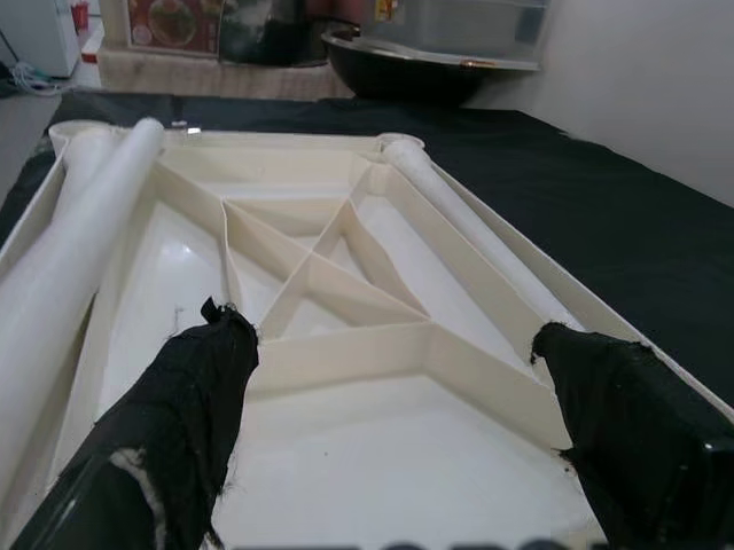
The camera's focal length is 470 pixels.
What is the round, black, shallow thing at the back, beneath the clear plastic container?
A black pan or wok
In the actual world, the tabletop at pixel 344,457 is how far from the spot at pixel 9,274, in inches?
Around 6.7 inches, point to point.
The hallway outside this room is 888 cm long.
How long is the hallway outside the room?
The hallway outside the room is 888 cm long.
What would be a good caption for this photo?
A gripper with black-wrapped fingers reaches over an upturned cream plastic piece.
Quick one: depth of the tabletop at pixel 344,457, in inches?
Approximately 8.3 inches.
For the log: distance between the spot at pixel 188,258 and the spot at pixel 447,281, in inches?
Just about 7.3 inches.
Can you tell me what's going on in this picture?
Two black-wrapped gripper fingers hover over a cream plastic piece with raised ribs and pale tubes along its sides, lying on a dark surface with some kitchen-like items behind it.
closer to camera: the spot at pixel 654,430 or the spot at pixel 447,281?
The spot at pixel 654,430 sits closer.
